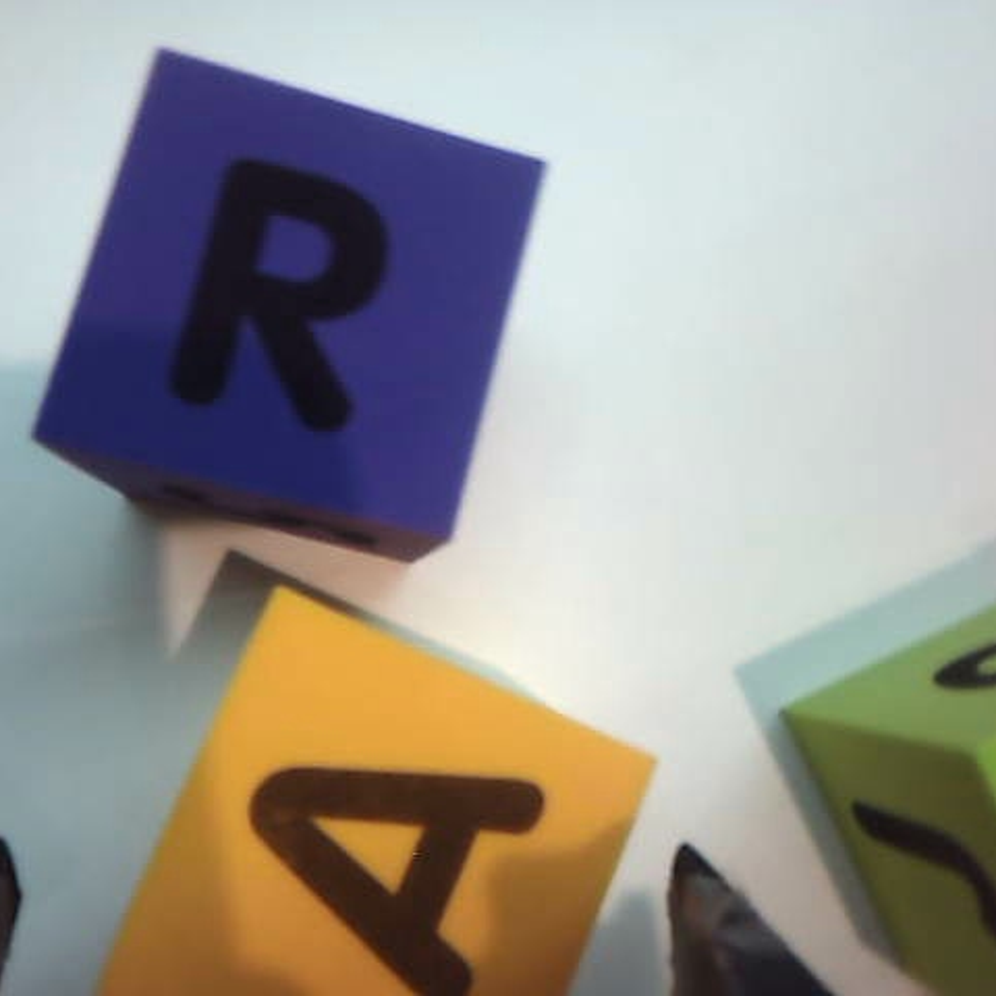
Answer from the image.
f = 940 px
How far forward is the yellow-orange block at (382, 820), measured from the fingertips along where the gripper points?
Answer: Roughly 0.9 cm.
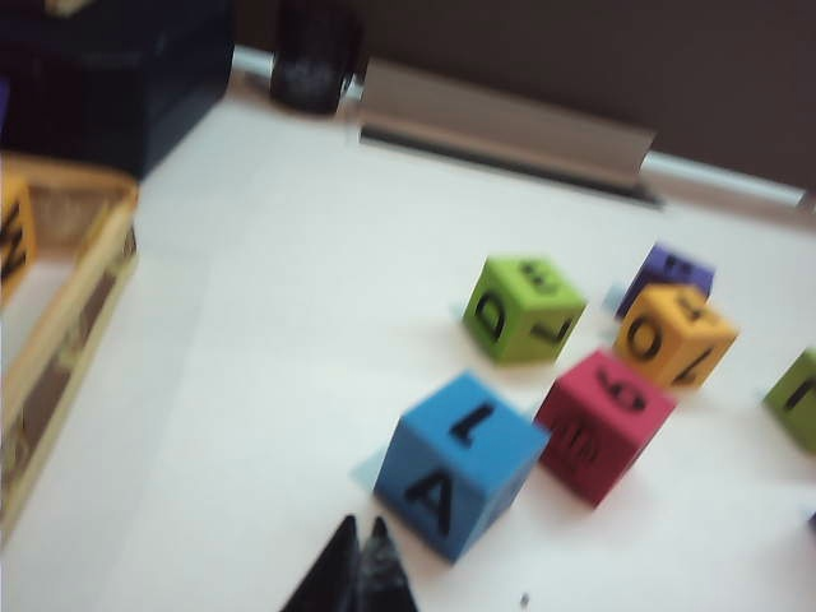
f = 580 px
How far forward is the wooden tray at (51, 319), measured from the fingertips along where the gripper points?
Answer: Roughly 14.2 cm.
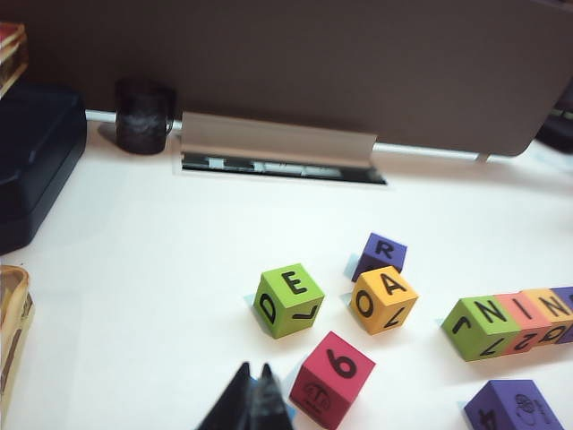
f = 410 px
How far forward is the red block at (331, 381), measured from the fingertips along where the gripper points?
Answer: Roughly 16.4 cm.
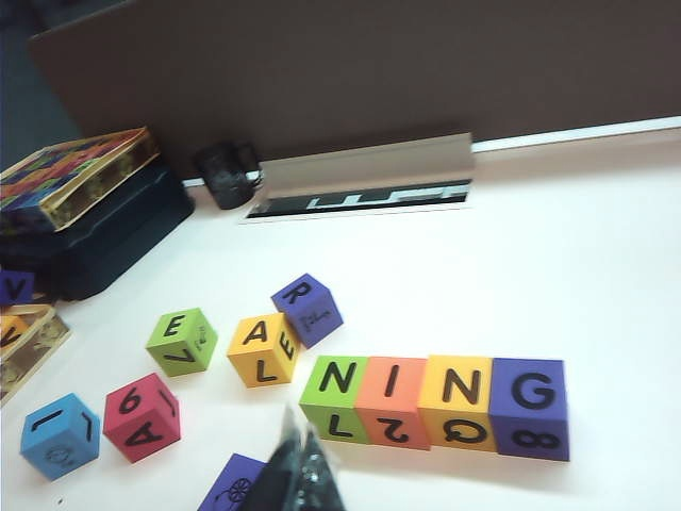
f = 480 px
How far forward is the red block at (142, 416), measured from the fingertips along where the gripper points?
Answer: Roughly 24.6 cm.
